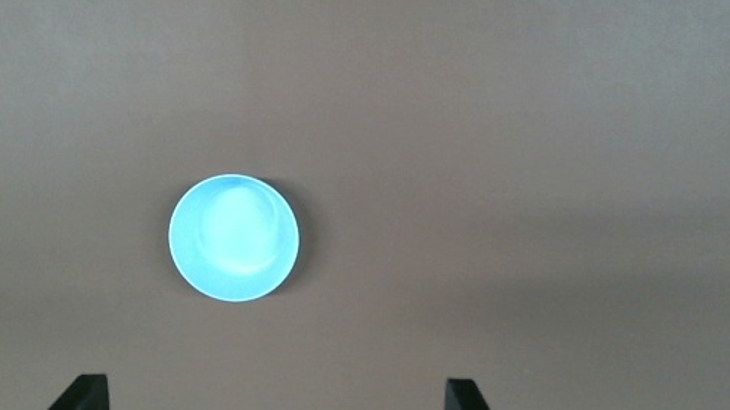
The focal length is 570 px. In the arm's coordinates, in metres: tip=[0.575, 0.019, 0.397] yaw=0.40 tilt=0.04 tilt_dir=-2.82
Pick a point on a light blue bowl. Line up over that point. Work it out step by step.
Light blue bowl: at (233, 227)
Where the gripper would land: (322, 197)
Error right in the image ~ -0.087 m
Error up in the image ~ -0.029 m
Image right, in the arm's axes = (cos(yaw), sin(yaw)) = (cos(0.40), sin(0.40)) = (0.921, 0.389)
Image up, in the arm's axes = (-sin(yaw), cos(yaw)) = (-0.389, 0.921)
Move = error right * image right + error up * image up = -0.087 * (0.921, 0.389) + (-0.029) * (-0.389, 0.921) = (-0.069, -0.061) m
Goal = tip + move = (0.575, 0.019) + (-0.069, -0.061) = (0.506, -0.042) m
Length of the move = sqrt((-0.069)**2 + (-0.061)**2) = 0.092 m
Lined up to begin with (within 0.02 m)? 0.092 >= 0.02, so no
